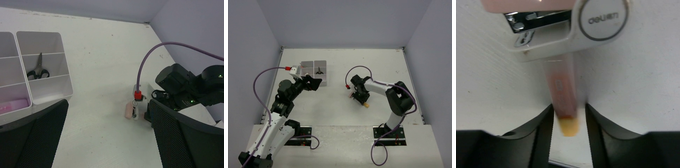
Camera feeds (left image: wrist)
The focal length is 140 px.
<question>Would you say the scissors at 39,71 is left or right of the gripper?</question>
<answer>The scissors at 39,71? left.</answer>
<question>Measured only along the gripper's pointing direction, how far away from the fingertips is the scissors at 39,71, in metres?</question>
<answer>0.177 metres ahead.</answer>
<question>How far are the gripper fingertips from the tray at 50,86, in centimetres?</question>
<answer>Close to 25.0 centimetres.</answer>
